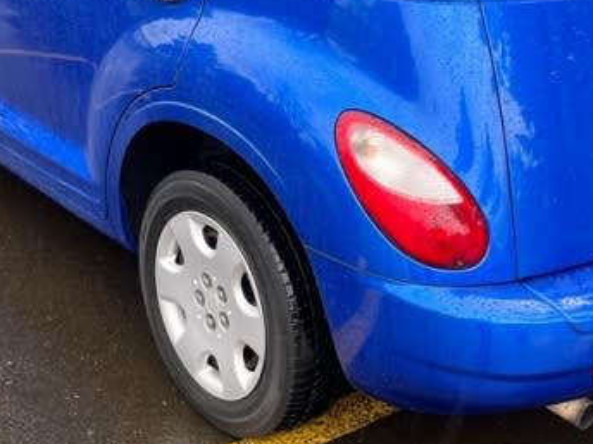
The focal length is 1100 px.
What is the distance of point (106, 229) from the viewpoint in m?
3.20

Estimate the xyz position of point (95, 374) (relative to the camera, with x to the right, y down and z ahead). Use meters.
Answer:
(-0.57, 0.43, 3.17)

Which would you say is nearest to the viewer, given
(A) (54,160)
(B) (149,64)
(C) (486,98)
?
(C) (486,98)

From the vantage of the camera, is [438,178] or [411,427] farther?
[411,427]

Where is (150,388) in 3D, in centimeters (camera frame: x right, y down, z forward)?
(-41, 46, 312)

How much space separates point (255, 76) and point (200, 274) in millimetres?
624

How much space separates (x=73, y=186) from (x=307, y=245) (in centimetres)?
110

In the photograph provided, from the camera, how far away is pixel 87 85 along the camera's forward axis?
3.05m

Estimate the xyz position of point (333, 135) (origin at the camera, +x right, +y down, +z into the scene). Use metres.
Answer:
(0.08, -0.18, 2.27)

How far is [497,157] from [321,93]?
15.4 inches

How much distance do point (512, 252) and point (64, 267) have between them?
1.94 metres

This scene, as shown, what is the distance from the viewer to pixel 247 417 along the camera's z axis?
2.79 metres

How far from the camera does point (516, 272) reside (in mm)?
2263

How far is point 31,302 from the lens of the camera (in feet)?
11.6

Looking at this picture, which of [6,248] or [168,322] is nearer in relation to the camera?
[168,322]

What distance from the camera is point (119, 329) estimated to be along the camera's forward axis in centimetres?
340

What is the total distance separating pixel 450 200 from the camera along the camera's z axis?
7.24 ft

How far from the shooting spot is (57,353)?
128 inches

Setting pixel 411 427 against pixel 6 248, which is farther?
pixel 6 248

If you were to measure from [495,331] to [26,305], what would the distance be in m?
1.80

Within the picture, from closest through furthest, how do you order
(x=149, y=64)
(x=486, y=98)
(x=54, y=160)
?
(x=486, y=98) → (x=149, y=64) → (x=54, y=160)

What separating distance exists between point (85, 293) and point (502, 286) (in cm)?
174

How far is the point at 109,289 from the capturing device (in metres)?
3.62
